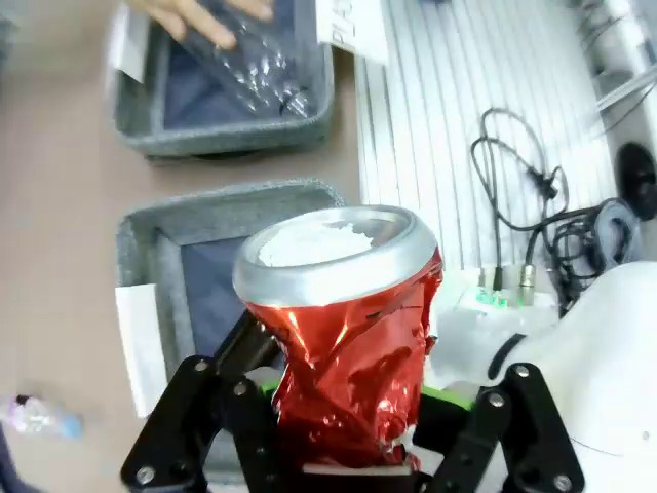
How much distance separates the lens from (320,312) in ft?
0.304

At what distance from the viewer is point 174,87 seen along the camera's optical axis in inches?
15.92

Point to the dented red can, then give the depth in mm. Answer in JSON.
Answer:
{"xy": [344, 330], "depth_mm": 94}

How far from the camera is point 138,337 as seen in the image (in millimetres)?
325

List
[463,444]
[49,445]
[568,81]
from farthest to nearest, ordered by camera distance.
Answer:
1. [568,81]
2. [49,445]
3. [463,444]

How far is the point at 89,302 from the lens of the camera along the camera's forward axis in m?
0.400

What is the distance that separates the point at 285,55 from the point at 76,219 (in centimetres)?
33.6

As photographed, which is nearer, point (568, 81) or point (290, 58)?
point (290, 58)

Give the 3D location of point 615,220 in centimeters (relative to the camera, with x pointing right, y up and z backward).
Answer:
(49.8, 5.5, -51.0)

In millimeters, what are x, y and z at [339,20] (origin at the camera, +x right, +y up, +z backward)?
(11, 238, -331)

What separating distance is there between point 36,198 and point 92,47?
23.4cm

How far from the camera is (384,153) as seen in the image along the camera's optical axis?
1.818 feet

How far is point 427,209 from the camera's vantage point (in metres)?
0.546

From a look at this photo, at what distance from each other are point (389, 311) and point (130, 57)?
1.303 feet

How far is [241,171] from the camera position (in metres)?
0.407

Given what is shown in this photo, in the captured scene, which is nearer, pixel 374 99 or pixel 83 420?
pixel 83 420

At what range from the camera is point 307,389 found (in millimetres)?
98

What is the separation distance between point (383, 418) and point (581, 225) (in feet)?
1.972
